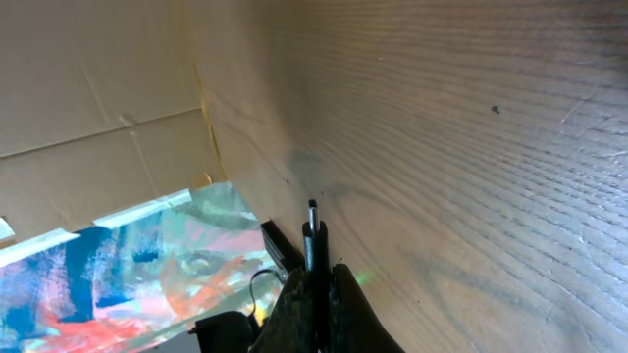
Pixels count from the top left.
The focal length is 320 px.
### How much farther from the viewer is the spot at pixel column 235, row 35 than the spot at pixel column 572, row 89?
Options: 29.7 cm | 56.5 cm
29.7 cm

### Please compare the spot at pixel column 338, row 35 and the spot at pixel column 249, row 127 and say which is nearer to the camera.
Options: the spot at pixel column 249, row 127 | the spot at pixel column 338, row 35
the spot at pixel column 338, row 35

### Find the distance between the spot at pixel column 195, row 172 and the camera.
Options: 54.8 cm | 85.8 cm | 134.4 cm | 35.0 cm
85.8 cm

### How far into the scene is the spot at pixel column 472, row 333, counting from the camera?
Options: 19.2 cm | 38.7 cm | 157.2 cm | 78.0 cm
19.2 cm

### Tell me if the spot at pixel column 208, row 197 is beyond 200 cm from the camera.
Options: Yes | No
No

